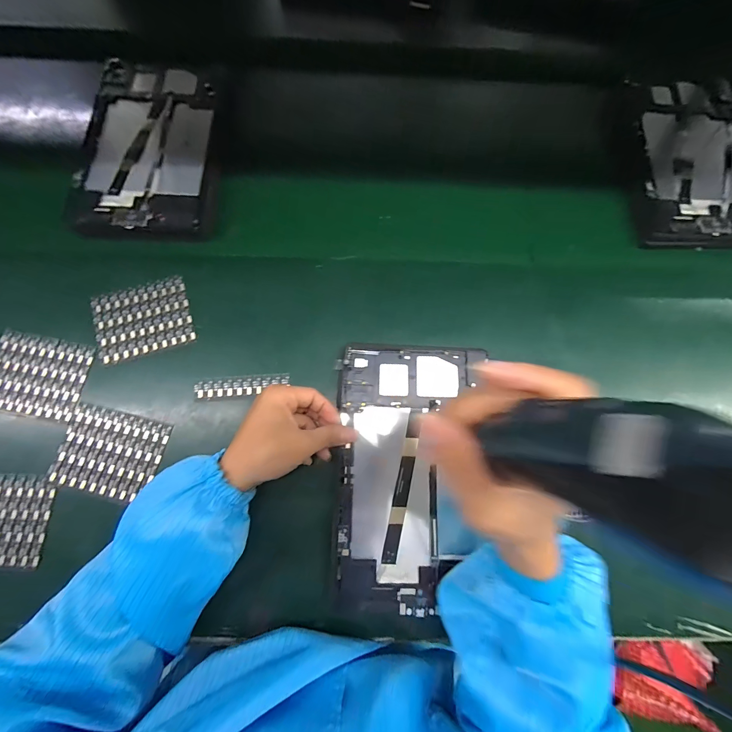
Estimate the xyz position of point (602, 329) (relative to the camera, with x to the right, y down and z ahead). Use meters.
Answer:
(0.270, -0.042, 0.369)

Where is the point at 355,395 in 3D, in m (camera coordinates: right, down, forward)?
(-0.010, 0.030, 0.327)

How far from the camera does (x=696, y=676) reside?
20.51 inches

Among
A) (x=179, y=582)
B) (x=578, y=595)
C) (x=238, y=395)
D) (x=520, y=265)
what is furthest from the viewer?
(x=520, y=265)

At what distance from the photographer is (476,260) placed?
0.41 metres

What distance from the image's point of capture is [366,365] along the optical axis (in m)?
0.34

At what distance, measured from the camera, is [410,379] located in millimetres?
332

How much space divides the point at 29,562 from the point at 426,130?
107.6 cm

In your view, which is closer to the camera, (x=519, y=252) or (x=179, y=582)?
(x=179, y=582)

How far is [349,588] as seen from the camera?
291mm

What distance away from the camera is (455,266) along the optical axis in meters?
0.41

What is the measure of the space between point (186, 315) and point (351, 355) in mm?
198

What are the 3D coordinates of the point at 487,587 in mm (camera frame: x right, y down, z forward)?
(87, 158, 231)

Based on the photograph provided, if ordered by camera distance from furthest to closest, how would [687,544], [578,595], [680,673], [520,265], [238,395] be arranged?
[680,673]
[520,265]
[238,395]
[578,595]
[687,544]

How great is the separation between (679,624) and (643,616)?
0.04 m

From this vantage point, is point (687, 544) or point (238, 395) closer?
point (687, 544)

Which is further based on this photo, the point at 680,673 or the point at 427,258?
the point at 680,673

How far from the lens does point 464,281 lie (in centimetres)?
40.7

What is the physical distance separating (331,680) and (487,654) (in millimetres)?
120

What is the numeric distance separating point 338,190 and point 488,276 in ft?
0.74

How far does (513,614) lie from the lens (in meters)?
0.21

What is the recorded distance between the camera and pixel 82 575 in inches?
9.92

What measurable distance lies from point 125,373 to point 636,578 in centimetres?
57.4
